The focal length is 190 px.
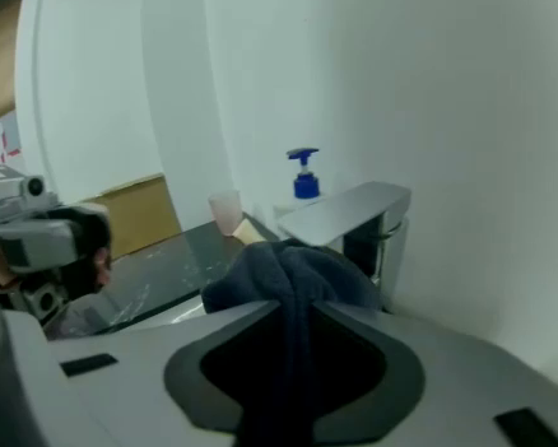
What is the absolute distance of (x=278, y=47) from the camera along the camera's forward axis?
23.8 centimetres

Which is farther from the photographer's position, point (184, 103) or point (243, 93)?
point (184, 103)

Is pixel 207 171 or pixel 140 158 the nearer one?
pixel 207 171

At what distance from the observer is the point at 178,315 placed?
294 mm

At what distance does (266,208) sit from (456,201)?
1.308 feet

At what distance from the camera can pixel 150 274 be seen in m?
0.38

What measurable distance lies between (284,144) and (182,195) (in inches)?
15.77

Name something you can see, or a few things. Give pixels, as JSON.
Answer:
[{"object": "cloth", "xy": [292, 276]}]

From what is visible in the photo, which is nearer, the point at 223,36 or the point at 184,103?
the point at 223,36

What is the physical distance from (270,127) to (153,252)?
433 millimetres

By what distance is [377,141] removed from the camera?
7.07 inches

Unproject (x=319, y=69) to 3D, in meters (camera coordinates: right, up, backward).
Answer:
(0.049, 0.197, -0.199)

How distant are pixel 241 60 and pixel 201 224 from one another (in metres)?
0.49

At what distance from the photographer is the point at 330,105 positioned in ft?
0.69

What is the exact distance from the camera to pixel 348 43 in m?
0.15

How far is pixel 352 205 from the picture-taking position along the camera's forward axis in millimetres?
119

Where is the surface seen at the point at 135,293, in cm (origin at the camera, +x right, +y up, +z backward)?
(-28.3, -14.1, -32.8)

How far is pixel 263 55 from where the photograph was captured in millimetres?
275
